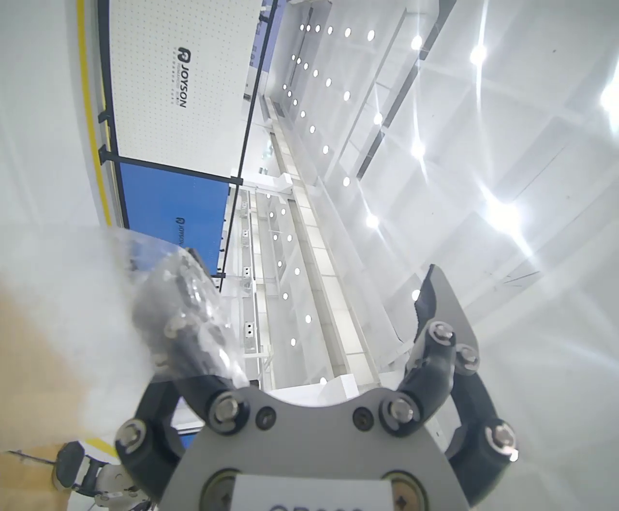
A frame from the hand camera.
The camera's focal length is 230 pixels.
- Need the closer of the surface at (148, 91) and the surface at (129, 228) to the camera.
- The surface at (148, 91) is nearer.
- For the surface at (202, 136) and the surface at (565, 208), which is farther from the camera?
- I'd go with the surface at (565, 208).
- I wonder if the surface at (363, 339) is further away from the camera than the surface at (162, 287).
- Yes
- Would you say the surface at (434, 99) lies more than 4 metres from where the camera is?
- Yes
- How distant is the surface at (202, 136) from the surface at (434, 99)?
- Somewhere around 5.58 metres.
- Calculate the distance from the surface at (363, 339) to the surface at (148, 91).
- roughly 6.27 metres
